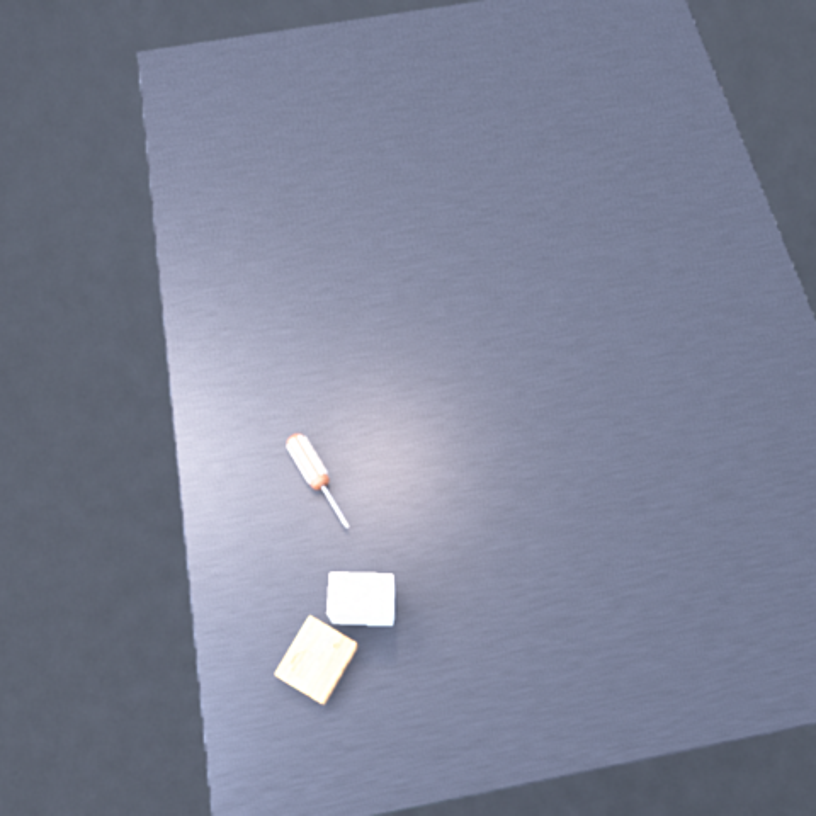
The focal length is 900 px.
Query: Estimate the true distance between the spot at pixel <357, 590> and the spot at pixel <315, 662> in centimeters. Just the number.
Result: 8.8
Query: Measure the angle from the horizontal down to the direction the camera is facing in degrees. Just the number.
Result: 68
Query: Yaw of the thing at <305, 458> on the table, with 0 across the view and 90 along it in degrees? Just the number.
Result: 58
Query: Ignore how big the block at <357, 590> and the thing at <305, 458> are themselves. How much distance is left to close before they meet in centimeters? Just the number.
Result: 5.7
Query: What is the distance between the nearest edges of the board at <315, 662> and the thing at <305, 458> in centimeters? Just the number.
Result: 9.8
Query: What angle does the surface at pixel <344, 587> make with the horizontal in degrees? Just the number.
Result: 0
